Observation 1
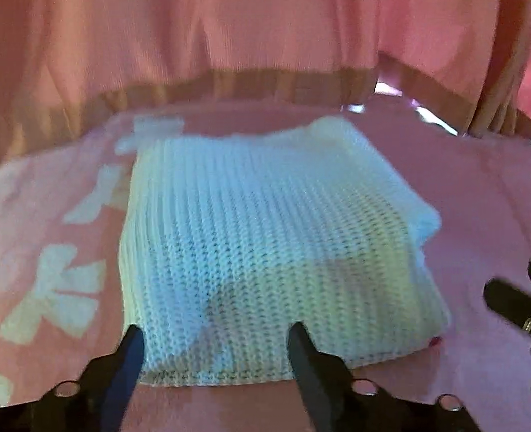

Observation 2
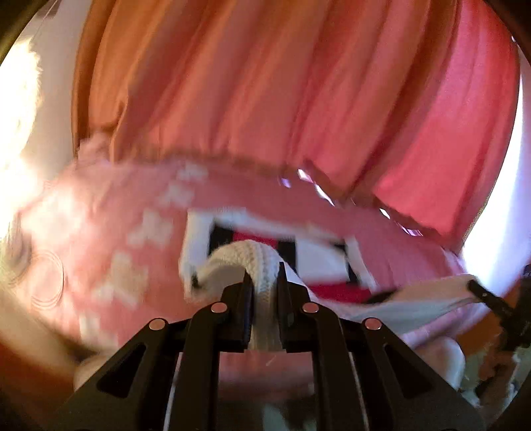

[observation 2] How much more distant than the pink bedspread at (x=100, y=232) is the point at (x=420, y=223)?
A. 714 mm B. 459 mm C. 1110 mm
B

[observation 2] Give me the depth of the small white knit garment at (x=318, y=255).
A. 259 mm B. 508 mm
B

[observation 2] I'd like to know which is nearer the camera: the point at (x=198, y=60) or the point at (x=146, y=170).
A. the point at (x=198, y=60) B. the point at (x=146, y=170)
A

